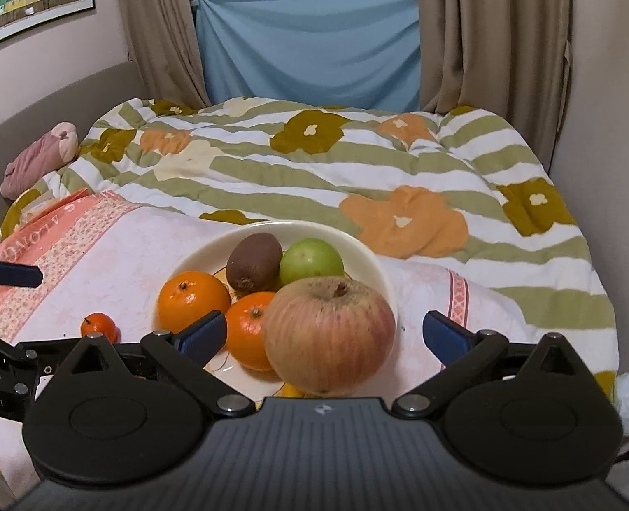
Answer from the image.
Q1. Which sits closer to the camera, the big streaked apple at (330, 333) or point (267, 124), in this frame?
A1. The big streaked apple at (330, 333)

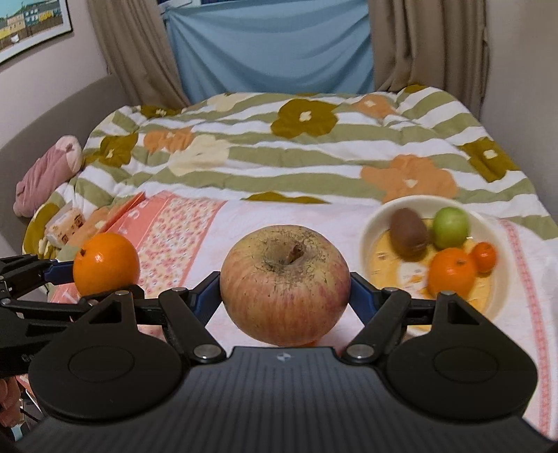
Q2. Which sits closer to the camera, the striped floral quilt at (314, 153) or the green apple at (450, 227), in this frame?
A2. The green apple

